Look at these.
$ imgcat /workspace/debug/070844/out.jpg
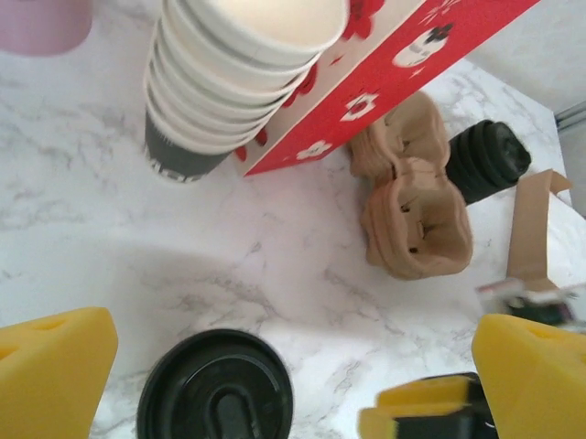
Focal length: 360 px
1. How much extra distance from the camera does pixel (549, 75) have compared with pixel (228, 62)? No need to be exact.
By about 533 millimeters.
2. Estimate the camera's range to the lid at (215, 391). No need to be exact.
Looks like 190 millimeters.
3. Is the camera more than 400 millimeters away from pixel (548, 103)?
Yep
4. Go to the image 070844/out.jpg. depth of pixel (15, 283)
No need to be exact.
It's 260 millimeters away.
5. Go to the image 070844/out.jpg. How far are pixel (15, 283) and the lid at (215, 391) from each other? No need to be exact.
That's roughly 183 millimeters.
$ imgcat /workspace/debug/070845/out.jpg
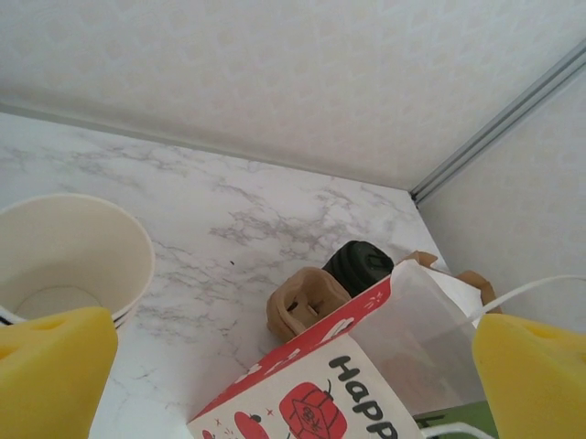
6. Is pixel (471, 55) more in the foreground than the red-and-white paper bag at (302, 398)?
Nope
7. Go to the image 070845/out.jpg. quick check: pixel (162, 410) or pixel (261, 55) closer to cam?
Going with pixel (162, 410).
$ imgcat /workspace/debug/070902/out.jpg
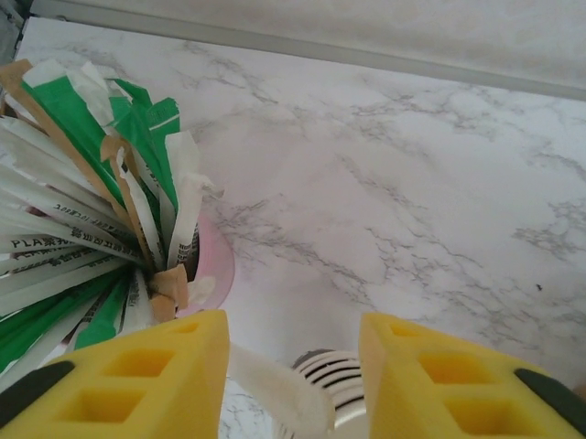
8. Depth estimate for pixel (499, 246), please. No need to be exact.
That's 366 millimeters.
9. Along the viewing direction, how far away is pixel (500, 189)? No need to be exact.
About 379 millimeters.
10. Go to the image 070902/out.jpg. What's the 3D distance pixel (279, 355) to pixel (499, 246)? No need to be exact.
~248 millimeters
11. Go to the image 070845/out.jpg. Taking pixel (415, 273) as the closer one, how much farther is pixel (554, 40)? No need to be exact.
Pixel (554, 40) is 355 millimeters farther back.
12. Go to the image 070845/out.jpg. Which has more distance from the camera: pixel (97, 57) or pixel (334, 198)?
Looks like pixel (334, 198).
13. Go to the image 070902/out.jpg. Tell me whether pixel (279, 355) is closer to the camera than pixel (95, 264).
Nope
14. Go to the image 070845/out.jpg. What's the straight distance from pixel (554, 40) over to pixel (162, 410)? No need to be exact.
Estimated: 849 millimeters.
